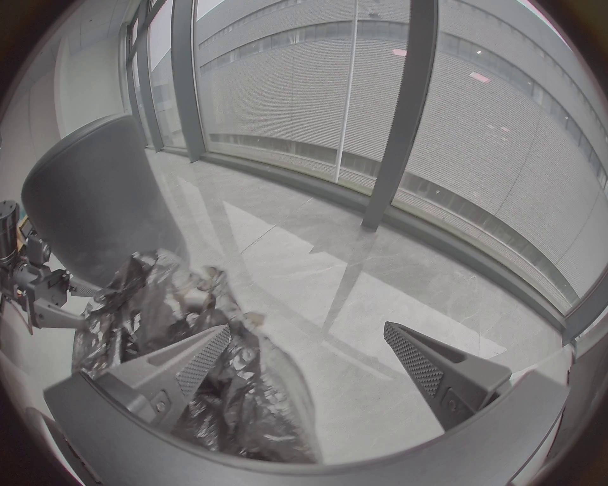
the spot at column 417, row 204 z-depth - 58cm
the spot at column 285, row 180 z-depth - 83cm
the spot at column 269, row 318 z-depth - 37cm
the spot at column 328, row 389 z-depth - 26cm
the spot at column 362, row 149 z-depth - 59cm
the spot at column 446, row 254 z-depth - 52cm
